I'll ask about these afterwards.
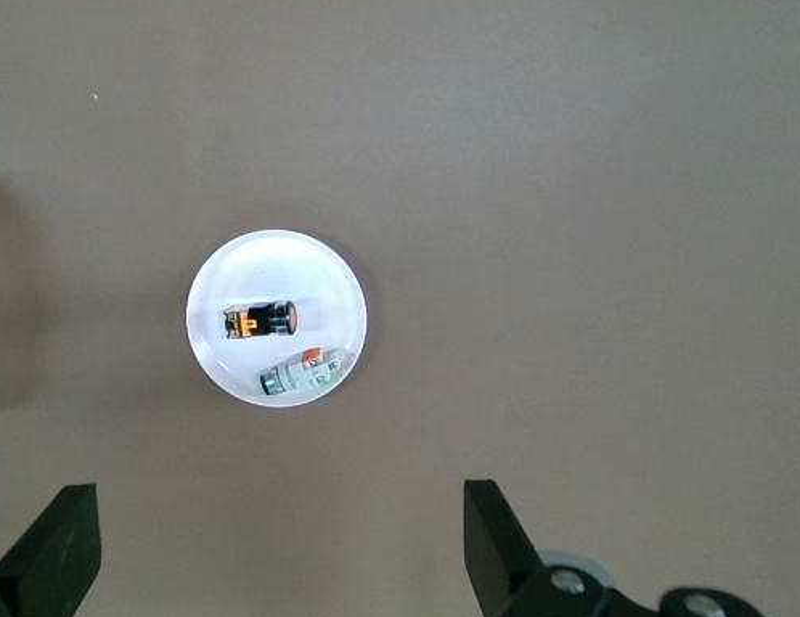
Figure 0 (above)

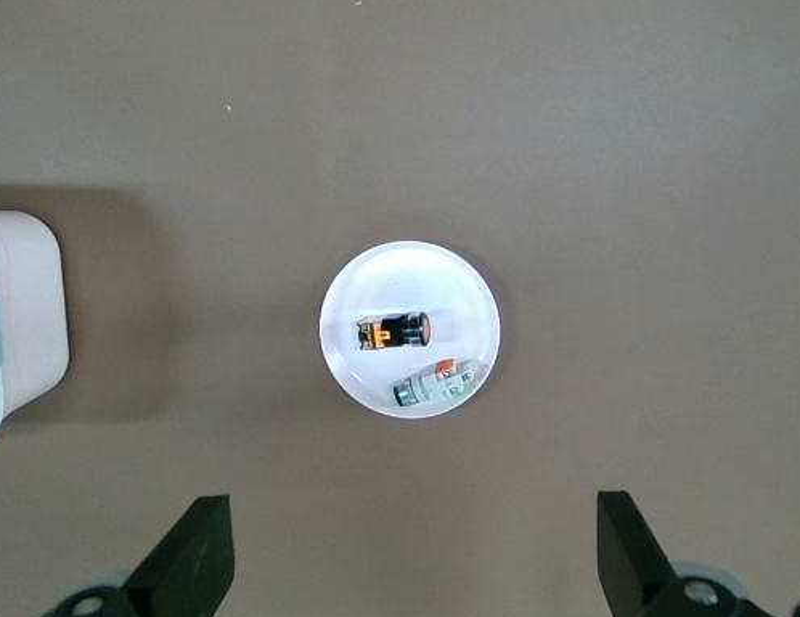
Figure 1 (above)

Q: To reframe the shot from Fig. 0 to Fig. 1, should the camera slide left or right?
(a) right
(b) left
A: (b) left
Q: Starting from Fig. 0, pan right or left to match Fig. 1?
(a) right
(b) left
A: (b) left
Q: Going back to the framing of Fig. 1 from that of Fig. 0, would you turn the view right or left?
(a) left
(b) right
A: (a) left
